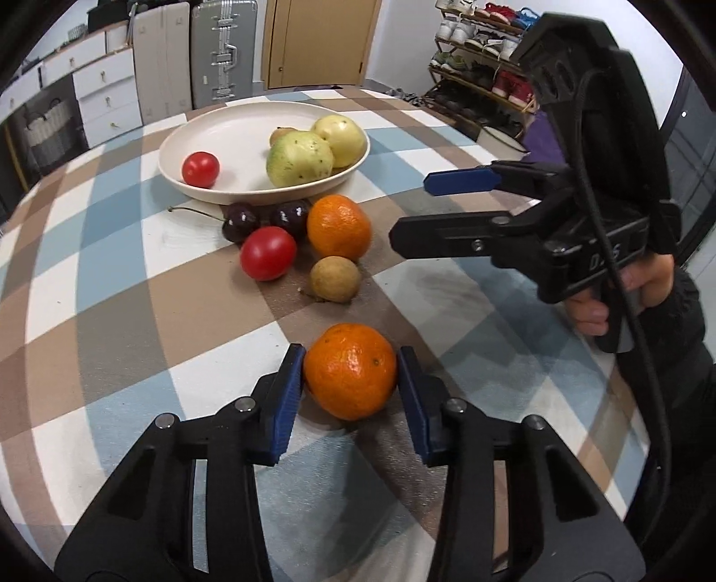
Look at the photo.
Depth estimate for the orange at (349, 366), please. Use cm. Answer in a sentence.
Measured from the camera, the orange at (349, 366) is 11.5 centimeters away.
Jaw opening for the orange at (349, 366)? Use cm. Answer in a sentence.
The orange at (349, 366) is approximately 4.4 centimeters in width.
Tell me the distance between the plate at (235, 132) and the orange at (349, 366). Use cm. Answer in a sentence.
Measured in 3D, the distance from the plate at (235, 132) to the orange at (349, 366) is 34.4 centimeters.
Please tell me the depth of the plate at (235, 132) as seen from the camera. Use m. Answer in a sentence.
The z-distance from the camera to the plate at (235, 132) is 0.310 meters.
